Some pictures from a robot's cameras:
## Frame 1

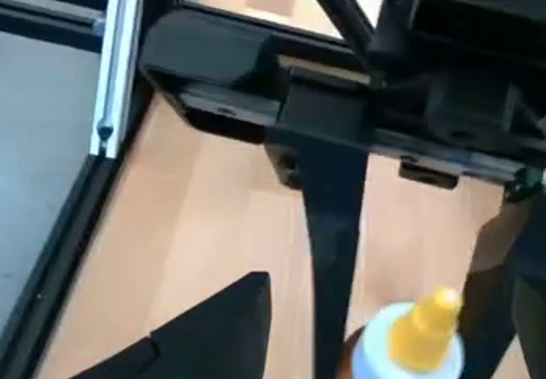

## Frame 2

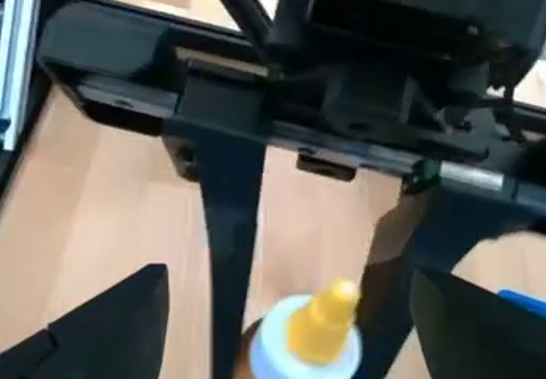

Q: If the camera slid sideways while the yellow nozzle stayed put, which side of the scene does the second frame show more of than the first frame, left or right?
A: right
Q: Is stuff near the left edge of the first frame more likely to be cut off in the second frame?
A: yes
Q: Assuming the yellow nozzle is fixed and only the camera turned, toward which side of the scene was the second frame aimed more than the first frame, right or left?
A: right
